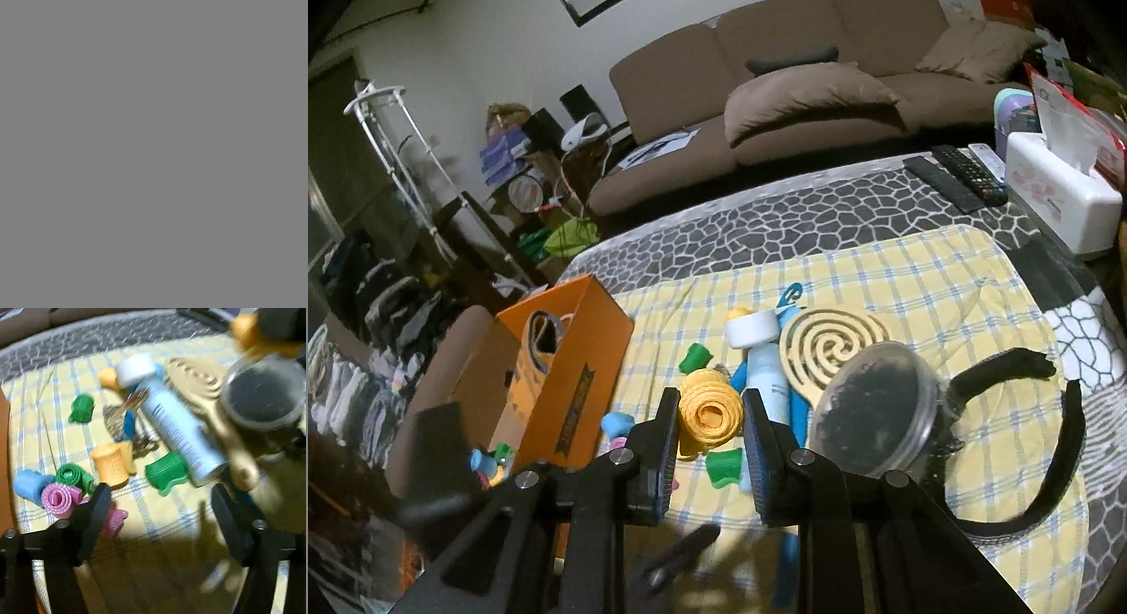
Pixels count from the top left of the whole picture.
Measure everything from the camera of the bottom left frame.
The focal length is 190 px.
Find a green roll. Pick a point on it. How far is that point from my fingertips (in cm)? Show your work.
Where the fingertips would meet: pixel (160, 487), depth ≈ 13.1 cm
Green roll: pixel (166, 473), depth ≈ 14.9 cm
Ahead = object depth − fingertip depth = 14.9 − 13.1 = 1.8 cm
Right of the fingertips ≈ 0.4 cm
Down from the fingertips ≈ -0.7 cm
Total distance = √(ahead² + right² + down²) = √(1.8² + 0.4² + (-0.7)²) = 2.0 cm
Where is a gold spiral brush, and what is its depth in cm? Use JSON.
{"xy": [199, 387], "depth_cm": 20.1}
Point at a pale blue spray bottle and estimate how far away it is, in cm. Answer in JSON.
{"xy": [174, 424], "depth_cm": 16.3}
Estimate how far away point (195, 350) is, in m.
0.310
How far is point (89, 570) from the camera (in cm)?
10.8
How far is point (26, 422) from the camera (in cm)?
18.5
